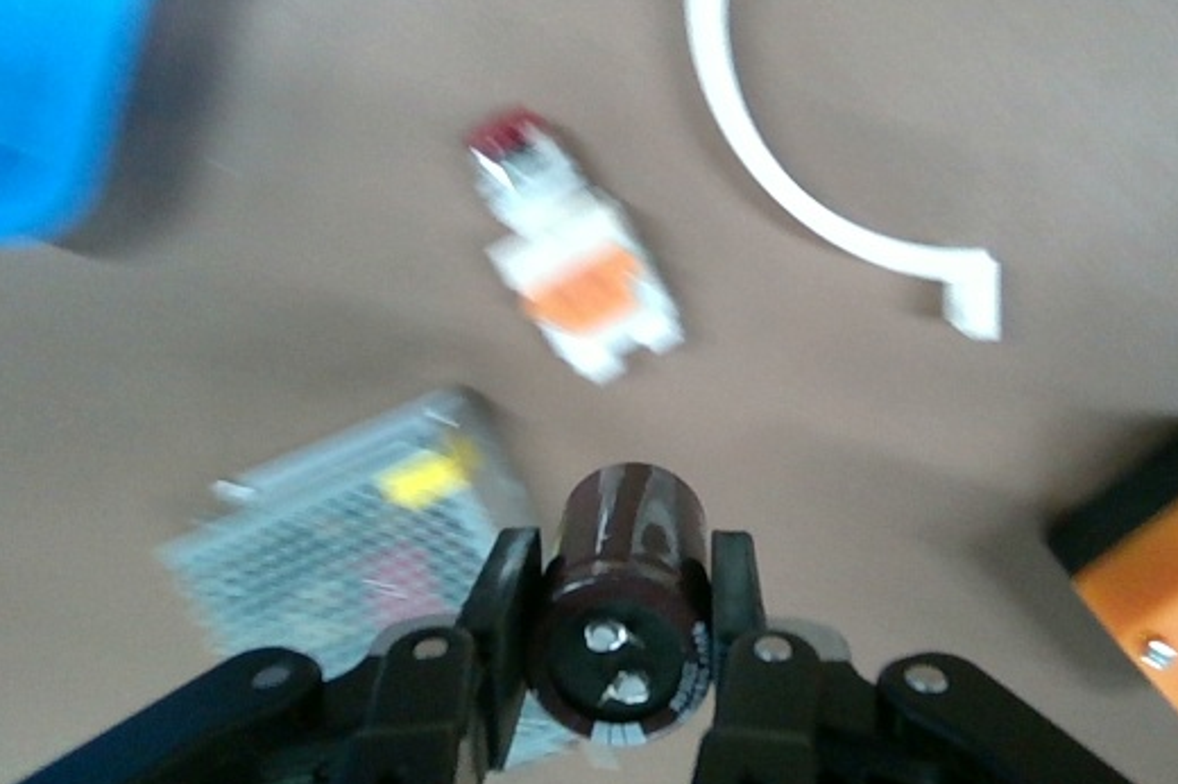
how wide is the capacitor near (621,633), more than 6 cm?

no

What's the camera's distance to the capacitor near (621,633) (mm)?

134 mm

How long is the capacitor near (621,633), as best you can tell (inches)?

2.0 in

